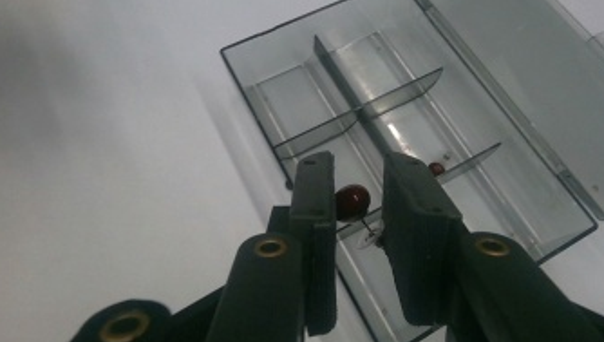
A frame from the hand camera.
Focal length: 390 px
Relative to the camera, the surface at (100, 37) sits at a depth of 28.6 cm.
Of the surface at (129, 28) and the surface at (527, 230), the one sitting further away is the surface at (129, 28).
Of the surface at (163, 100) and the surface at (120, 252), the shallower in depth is the surface at (120, 252).
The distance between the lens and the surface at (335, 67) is 26.2 cm.
